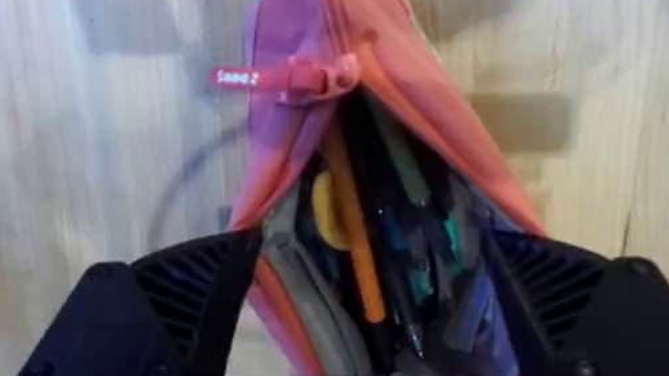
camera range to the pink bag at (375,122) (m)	0.218
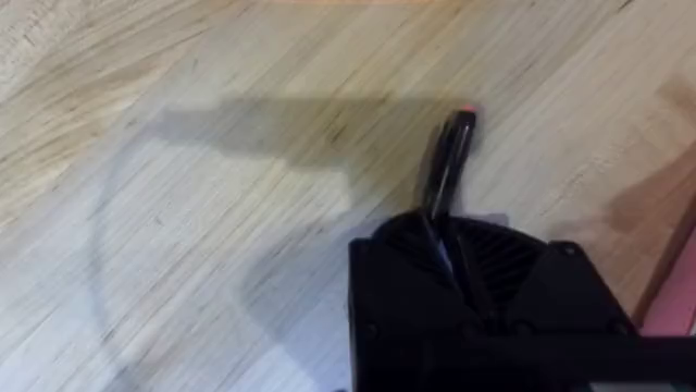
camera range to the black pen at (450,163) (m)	0.203
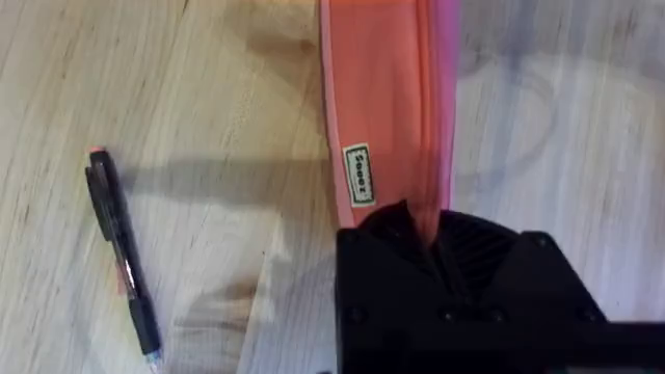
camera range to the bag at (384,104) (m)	0.199
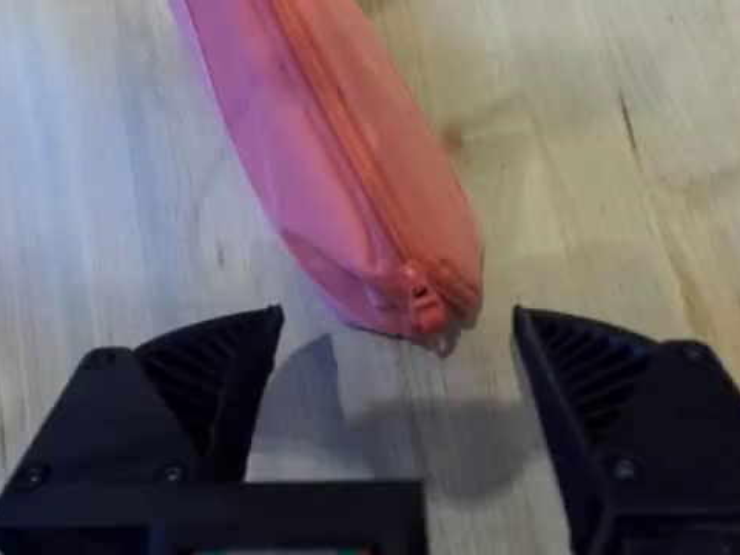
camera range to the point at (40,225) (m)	0.301
